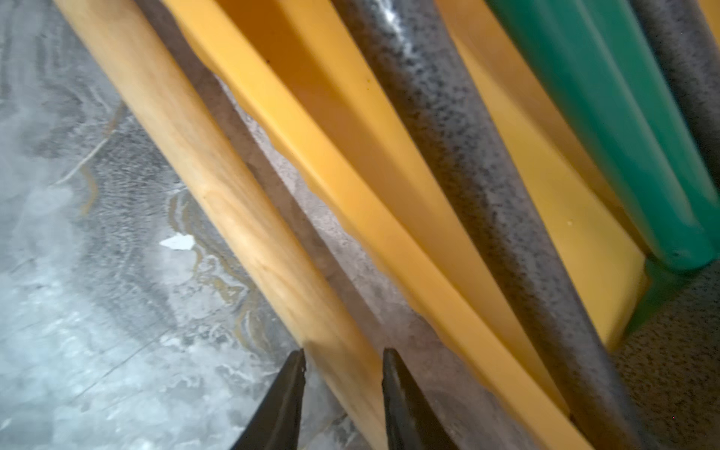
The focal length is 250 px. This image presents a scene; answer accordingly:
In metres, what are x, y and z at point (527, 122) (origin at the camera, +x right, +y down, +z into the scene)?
(0.115, -0.059, 0.158)

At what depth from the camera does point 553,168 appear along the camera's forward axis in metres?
0.158

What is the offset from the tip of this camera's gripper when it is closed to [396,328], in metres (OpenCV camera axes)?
(0.025, 0.000, 0.033)

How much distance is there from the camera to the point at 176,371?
10.3 cm

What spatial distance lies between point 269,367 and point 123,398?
55 millimetres

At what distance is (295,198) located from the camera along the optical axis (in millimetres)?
125

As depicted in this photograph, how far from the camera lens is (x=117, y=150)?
0.362 feet

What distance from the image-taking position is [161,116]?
91 millimetres

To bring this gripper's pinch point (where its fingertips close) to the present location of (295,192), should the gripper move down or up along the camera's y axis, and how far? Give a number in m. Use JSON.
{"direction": "up", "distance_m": 0.064}

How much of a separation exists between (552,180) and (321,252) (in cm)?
14.9

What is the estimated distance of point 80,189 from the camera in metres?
0.105

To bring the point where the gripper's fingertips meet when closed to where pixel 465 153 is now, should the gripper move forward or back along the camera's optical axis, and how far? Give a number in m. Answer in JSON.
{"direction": "back", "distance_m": 0.023}

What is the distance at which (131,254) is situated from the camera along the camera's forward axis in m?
0.106

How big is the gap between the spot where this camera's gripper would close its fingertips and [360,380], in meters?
0.007

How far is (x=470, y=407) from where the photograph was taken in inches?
5.15

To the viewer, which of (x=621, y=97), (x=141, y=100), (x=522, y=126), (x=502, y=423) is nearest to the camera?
(x=141, y=100)

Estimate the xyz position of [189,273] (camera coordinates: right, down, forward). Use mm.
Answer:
(-68, 21, 110)

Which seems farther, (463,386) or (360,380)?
(463,386)

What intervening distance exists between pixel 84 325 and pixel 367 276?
11.8cm

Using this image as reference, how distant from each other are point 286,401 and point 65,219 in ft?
0.372

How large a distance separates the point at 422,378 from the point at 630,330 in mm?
137

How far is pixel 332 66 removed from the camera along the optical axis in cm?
13.1

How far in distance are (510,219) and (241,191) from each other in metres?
0.091

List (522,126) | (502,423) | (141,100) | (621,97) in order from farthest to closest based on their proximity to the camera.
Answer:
(522,126), (502,423), (621,97), (141,100)

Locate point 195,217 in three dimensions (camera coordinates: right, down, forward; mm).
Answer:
(-68, -2, 114)

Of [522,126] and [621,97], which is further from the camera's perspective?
[522,126]

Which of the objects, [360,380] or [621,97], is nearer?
[360,380]
